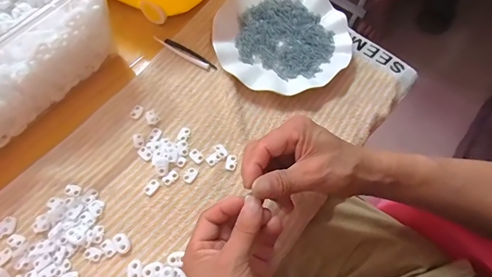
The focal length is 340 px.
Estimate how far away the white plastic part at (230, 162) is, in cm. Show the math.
Endpoints: (231, 154), (231, 171)
True size ≈ 2.0 cm
Size in pixels = 171 - 154 = 17 px
Distance from the camera = focal length × true size / size in pixels = 340 × 2.0 / 17 = 40.0 cm
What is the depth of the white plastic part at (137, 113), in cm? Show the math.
Endpoints: (141, 106), (132, 118)
True size ≈ 2.0 cm
Size in pixels = √((141 - 132)² + (118 - 106)²) = 15 px
Distance from the camera = focal length × true size / size in pixels = 340 × 2.0 / 15 = 45.3 cm
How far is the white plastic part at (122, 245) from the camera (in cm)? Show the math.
Endpoints: (117, 233), (126, 253)
True size ≈ 2.3 cm
Size in pixels = √((126 - 117)² + (253 - 233)²) = 22 px
Distance from the camera = focal length × true size / size in pixels = 340 × 2.3 / 22 = 35.5 cm
